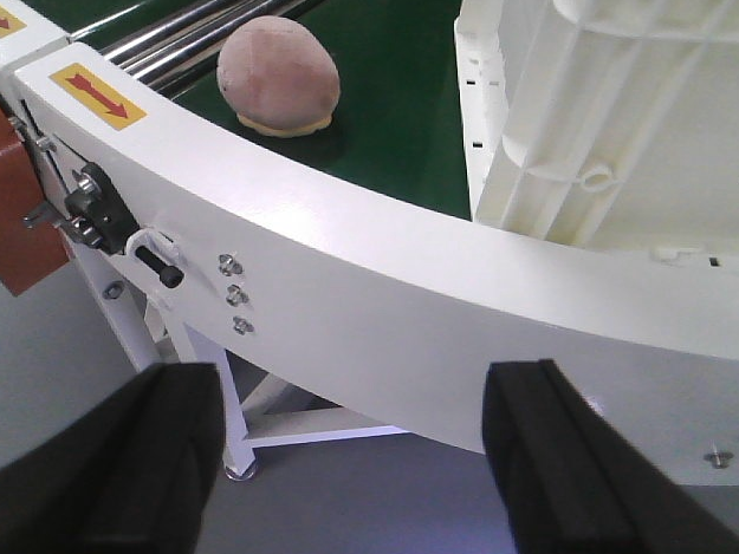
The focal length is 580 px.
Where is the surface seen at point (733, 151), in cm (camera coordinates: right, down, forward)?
(18.7, -6.5, 30.4)

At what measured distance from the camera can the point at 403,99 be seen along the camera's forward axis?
485 mm

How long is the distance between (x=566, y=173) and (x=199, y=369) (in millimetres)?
256

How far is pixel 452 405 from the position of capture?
39.8 centimetres

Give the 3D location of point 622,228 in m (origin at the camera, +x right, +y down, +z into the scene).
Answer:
(0.154, -0.030, 0.362)

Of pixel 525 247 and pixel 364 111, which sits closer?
pixel 525 247

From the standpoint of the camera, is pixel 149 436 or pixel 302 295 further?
pixel 302 295

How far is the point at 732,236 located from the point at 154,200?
1.221 feet

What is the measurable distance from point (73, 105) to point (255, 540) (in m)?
0.842

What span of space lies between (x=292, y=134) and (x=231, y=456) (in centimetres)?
74.5

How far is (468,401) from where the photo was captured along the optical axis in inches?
15.24

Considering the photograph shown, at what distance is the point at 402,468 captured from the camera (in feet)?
3.619

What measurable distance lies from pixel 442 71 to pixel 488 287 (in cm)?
25.9

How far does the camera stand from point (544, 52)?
27.4 cm

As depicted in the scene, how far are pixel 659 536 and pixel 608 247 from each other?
0.323 m

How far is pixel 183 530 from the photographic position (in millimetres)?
87

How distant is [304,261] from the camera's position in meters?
0.356

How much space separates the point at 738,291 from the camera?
0.330 meters

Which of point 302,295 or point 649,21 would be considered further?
point 302,295

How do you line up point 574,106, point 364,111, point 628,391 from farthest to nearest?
point 364,111 > point 628,391 > point 574,106

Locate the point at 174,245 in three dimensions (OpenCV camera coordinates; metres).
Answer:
(-0.143, -0.023, 0.425)

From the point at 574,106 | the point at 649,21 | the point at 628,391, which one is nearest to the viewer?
the point at 649,21

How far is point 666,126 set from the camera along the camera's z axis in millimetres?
294
